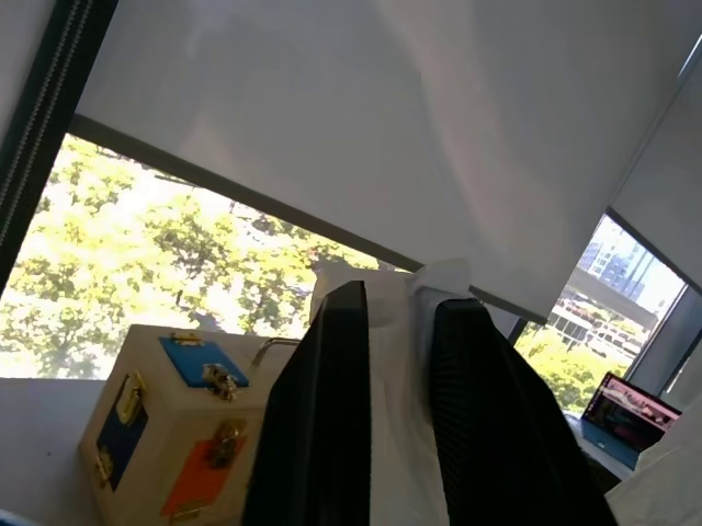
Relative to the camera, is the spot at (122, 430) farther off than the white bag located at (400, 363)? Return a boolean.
True
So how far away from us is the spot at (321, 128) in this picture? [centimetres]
Approximately 77 centimetres.
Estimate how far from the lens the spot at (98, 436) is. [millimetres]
394 millimetres.
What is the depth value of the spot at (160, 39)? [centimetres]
The camera is 57 centimetres from the spot at (160, 39).
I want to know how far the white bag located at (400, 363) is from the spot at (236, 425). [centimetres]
Looks like 32 centimetres.
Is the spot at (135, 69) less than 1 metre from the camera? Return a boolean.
True
